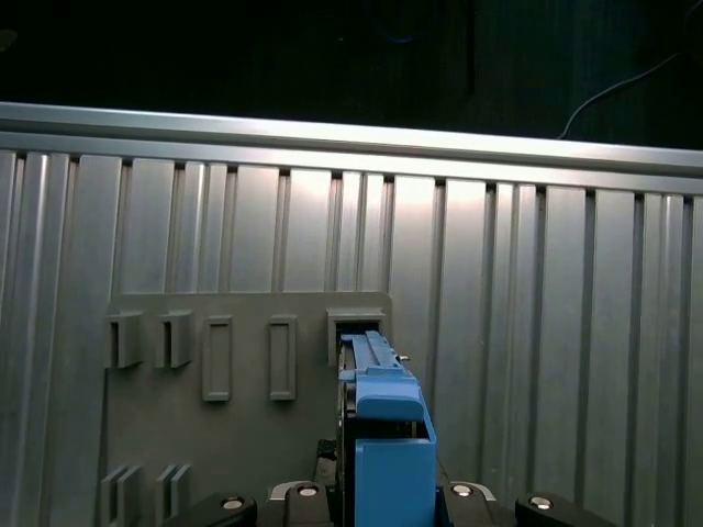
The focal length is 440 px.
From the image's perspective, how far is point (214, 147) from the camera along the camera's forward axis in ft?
1.062

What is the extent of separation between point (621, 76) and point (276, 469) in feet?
4.317

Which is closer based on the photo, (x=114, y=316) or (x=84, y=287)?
(x=114, y=316)

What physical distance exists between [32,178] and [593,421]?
0.463m

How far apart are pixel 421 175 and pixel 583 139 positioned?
101.7 cm

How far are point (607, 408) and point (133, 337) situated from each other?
35.6 centimetres

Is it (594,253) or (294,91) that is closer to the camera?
(594,253)

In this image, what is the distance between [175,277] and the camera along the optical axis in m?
0.321

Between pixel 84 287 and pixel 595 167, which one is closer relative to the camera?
pixel 84 287

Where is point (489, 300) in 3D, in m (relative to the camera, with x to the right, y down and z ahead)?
(0.105, 0.024, 0.331)

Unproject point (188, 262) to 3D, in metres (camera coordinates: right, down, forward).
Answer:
(-0.121, -0.005, 0.322)

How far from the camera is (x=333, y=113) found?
1.116 meters

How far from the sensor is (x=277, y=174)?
1.071ft

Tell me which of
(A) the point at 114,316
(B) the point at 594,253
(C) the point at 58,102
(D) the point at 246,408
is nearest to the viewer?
(A) the point at 114,316

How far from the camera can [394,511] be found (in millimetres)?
108

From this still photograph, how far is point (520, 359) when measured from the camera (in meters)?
0.330

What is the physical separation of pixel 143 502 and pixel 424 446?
284mm

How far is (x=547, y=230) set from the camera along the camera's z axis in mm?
333

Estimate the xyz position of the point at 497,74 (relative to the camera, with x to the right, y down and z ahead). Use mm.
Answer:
(380, -511, 1130)

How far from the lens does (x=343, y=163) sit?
1.073ft

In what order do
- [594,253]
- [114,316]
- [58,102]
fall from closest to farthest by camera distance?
[114,316], [594,253], [58,102]

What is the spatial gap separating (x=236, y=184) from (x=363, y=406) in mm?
250

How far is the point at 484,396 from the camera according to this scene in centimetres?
32.9
